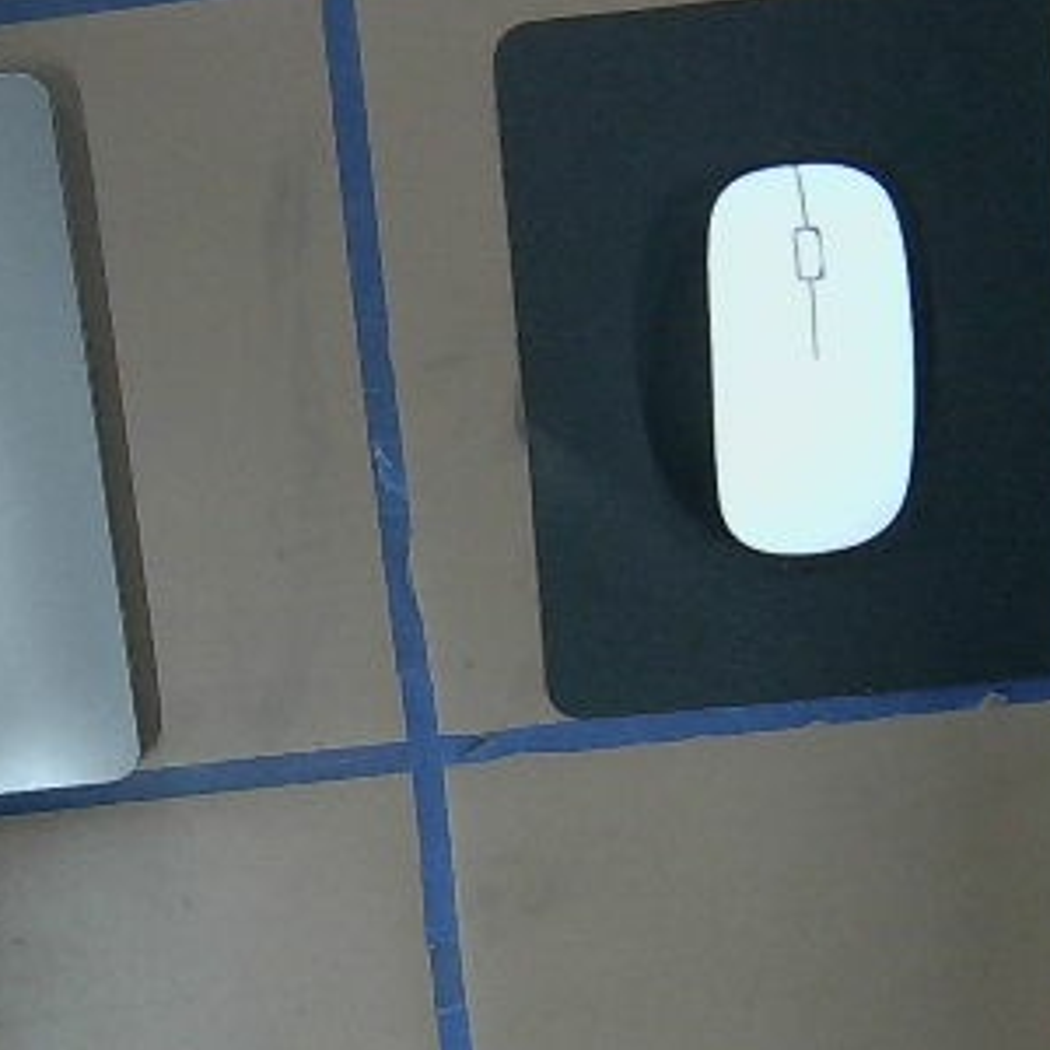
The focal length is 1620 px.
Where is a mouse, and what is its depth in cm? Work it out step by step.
Position in the image: (813, 372)
Opposite edges: (804, 162), (818, 554)
Size in pixels = sqrt((818 - 804)**2 + (554 - 162)**2) = 392 px
Actual size ~ 11.4 cm
Depth = focal length * actual size / size in pixels = 1620 * 11.4 / 392 = 47.1 cm
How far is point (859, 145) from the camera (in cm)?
48.3
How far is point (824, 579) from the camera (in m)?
0.50
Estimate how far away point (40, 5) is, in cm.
48.3
